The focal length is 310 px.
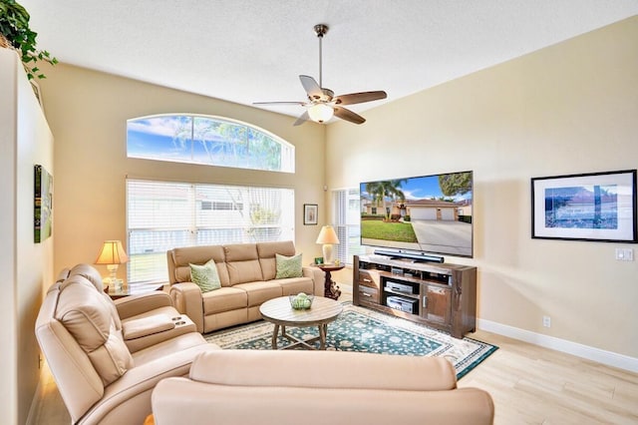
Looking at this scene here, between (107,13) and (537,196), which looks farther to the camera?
(537,196)

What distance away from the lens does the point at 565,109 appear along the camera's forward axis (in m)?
3.33

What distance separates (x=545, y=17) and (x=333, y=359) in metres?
3.56

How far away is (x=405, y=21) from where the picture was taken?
115 inches

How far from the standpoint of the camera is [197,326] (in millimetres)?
3664

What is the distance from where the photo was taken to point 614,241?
3010 millimetres

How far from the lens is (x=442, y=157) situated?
4.46m

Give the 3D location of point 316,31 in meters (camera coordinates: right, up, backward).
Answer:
(-0.02, 1.74, -3.03)

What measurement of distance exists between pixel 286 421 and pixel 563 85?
412 cm

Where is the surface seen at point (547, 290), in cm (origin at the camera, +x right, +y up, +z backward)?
(251, -86, -345)

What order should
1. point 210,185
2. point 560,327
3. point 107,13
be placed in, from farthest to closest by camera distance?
point 210,185 → point 560,327 → point 107,13

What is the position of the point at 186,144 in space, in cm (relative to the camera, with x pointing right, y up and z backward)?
(-202, 104, -480)

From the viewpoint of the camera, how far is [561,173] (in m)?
3.35

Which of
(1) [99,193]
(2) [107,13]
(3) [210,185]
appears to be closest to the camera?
(2) [107,13]

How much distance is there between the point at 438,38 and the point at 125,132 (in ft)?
13.1

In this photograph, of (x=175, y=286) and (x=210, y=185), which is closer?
(x=175, y=286)

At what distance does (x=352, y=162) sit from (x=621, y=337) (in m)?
4.20

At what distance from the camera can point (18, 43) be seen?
79.4 inches

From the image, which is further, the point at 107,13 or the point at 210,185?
the point at 210,185

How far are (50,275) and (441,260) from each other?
4709 mm

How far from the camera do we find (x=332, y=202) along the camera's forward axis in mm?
6234

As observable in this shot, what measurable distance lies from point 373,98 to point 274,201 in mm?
3232

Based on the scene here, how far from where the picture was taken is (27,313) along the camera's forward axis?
6.84ft
